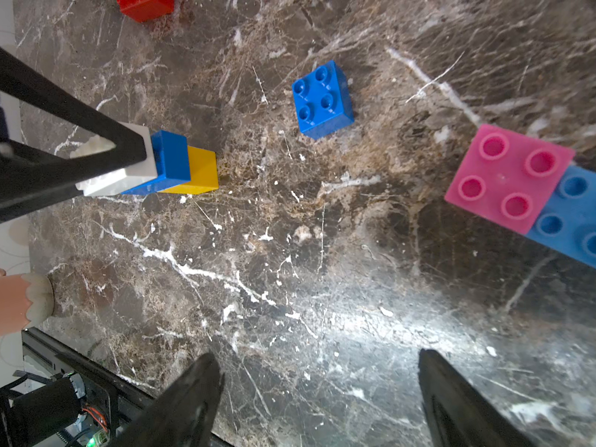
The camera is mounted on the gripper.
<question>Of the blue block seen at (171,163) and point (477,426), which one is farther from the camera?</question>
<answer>The blue block seen at (171,163).</answer>
